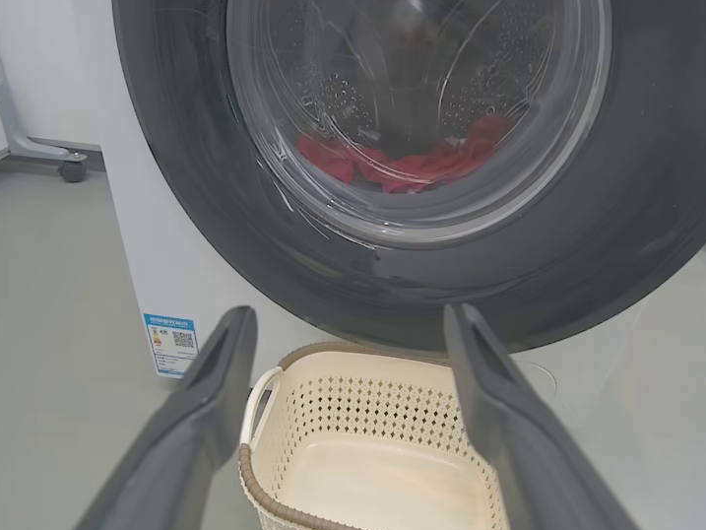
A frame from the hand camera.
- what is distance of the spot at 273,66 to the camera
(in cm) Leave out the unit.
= 45.3
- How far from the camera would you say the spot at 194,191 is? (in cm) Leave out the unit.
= 47.1
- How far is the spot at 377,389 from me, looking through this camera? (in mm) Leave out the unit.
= 591
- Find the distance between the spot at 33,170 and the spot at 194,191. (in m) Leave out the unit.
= 0.936
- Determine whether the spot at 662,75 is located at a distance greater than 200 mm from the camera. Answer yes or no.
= Yes.
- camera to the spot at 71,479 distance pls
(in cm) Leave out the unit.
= 52.5
